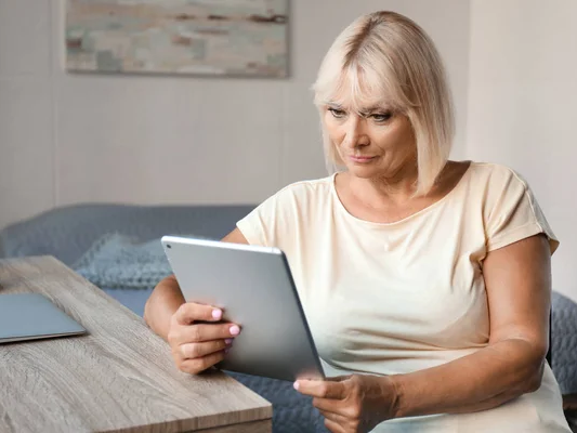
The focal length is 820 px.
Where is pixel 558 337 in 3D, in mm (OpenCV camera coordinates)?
(789, 353, 2400)

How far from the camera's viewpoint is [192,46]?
9.89 ft

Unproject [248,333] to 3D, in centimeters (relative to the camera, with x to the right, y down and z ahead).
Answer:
(-5, 15, 108)

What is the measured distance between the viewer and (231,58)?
3.07 m

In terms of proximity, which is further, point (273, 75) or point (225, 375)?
point (273, 75)

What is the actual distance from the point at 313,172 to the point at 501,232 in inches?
77.9

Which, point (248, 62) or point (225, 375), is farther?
point (248, 62)

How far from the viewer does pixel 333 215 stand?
1.48 meters

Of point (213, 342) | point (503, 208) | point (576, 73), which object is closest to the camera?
point (213, 342)

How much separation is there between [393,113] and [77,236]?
1.72 m

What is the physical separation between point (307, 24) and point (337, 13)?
5.2 inches

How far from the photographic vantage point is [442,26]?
337cm

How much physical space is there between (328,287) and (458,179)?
11.9 inches

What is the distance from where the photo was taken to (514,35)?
306cm

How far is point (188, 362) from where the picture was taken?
1.08 m

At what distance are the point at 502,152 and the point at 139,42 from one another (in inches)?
56.8

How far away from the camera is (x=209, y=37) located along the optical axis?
3.03 m

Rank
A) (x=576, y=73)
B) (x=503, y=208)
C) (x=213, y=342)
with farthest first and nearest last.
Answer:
(x=576, y=73), (x=503, y=208), (x=213, y=342)

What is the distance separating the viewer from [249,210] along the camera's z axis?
10.2ft

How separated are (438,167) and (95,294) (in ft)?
2.19

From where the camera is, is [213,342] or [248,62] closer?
[213,342]

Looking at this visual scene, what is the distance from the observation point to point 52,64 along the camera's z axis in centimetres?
286

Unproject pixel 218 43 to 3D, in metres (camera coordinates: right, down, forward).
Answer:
(-0.26, -0.64, 3.05)
